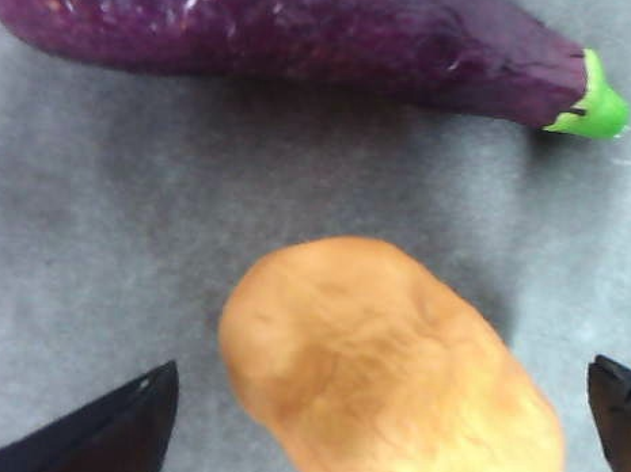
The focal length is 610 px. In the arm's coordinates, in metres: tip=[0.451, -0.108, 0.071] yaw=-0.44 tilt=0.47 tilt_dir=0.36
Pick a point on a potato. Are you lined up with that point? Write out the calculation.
Potato: pixel (395, 398)
Going straight down, the gripper lands at: (384, 379)
Offset right in the picture ≈ 0.002 m
Offset up in the picture ≈ -0.004 m
Picture right, in the arm's axes = (cos(yaw), sin(yaw)) = (cos(-0.44), sin(-0.44)) = (0.905, -0.426)
Picture up, in the arm's axes = (-sin(yaw), cos(yaw)) = (0.426, 0.905)
Move = offset right × picture right + offset up × picture up = 0.002 × (0.905, -0.426) + (-0.004) × (0.426, 0.905) = (0.000, -0.004) m
Goal = tip + move = (0.451, -0.108) + (0.000, -0.004) = (0.451, -0.112) m
Length of the move = √(0.000² + (-0.004)²) = 0.004 m
Lined up (within 0.02 m)? 0.004 < 0.02, so yes
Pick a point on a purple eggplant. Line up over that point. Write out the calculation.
Purple eggplant: pixel (278, 18)
Going straight down, the gripper lands at: (384, 379)
Offset right in the picture ≈ -0.020 m
Offset up in the picture ≈ 0.079 m
Picture right, in the arm's axes = (cos(yaw), sin(yaw)) = (cos(-0.44), sin(-0.44)) = (0.905, -0.426)
Picture up, in the arm's axes = (-sin(yaw), cos(yaw)) = (0.426, 0.905)
Move = offset right × picture right + offset up × picture up = -0.020 × (0.905, -0.426) + 0.079 × (0.426, 0.905) = (0.016, 0.080) m
Goal = tip + move = (0.451, -0.108) + (0.016, 0.080) = (0.467, -0.028) m
Length of the move = √(0.016² + 0.080²) = 0.082 m
Already lined up (within 0.02 m)? 0.082 ≥ 0.02, so no
